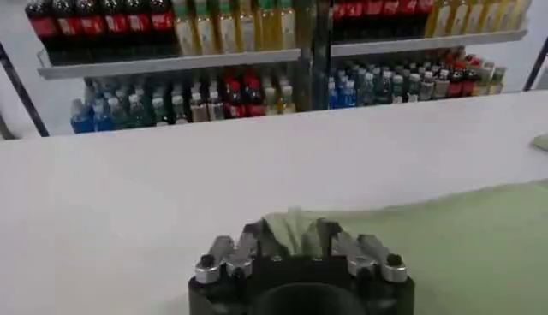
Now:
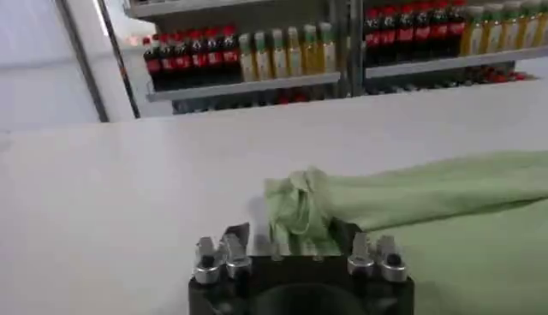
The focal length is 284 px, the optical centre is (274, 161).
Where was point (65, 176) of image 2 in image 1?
out of view
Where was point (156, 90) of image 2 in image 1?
[53, 63]
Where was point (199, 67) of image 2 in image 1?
[116, 33]
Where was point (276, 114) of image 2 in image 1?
[249, 141]
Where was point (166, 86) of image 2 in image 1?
[69, 57]
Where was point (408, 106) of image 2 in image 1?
[441, 132]
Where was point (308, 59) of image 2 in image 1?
[263, 30]
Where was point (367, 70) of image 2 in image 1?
[333, 47]
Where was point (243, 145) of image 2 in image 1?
[209, 236]
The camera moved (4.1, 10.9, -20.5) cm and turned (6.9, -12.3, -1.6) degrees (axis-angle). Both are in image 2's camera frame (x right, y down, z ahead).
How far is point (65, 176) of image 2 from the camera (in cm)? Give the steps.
In image 1: out of view, so can't triangulate
Depth ≈ 39.5 cm
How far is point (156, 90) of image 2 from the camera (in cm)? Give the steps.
In image 1: (53, 63)
Lens distortion: small
With the camera's turn undone = (53, 63) rotated by (-6.9, 12.3, 1.6) degrees = (145, 105)
Disparity in y = 105 - 90 = 15 px
Pixels from centre = 105 - 161 = -56 px
Depth = (focal length · move down - pixels from centre · move ahead) / disparity = (284 · 10.9 - (-56) · (-20.5)) / 15 = (3095.6 - 1148) / 15 = 1947.6 / 15 = 129.8 cm
